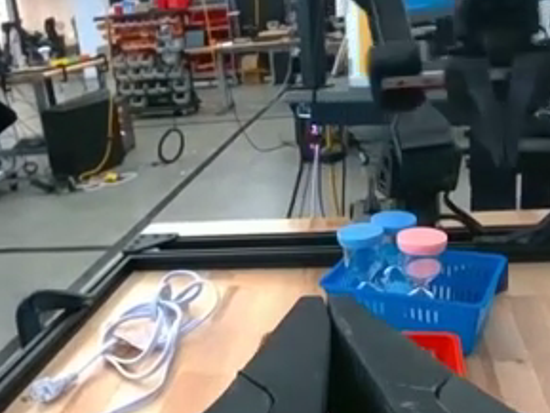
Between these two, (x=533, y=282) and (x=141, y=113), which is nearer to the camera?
(x=533, y=282)

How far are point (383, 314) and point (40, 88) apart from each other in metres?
4.639

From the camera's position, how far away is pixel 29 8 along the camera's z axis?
525.6 centimetres

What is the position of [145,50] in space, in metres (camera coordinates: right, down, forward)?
(-1.120, -1.350, 5.338)

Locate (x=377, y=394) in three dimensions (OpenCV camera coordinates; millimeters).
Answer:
(12, 22, 71)

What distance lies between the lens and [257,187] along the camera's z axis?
12.663 feet

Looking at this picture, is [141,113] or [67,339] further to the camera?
[141,113]

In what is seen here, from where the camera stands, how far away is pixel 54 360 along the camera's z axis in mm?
592

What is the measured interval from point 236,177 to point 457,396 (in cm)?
408.3

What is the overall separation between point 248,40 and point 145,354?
4931mm

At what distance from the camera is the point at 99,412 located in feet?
1.676

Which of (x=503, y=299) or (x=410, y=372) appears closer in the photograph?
(x=410, y=372)

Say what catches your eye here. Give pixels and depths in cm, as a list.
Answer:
- blue tray (432, 314): 53.0 cm

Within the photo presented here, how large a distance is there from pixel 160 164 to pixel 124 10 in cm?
146.7

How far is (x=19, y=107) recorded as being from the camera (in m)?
5.007

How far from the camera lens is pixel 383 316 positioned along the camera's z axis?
55.3cm

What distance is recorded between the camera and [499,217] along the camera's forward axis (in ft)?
2.674

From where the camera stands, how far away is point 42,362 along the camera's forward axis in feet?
1.910
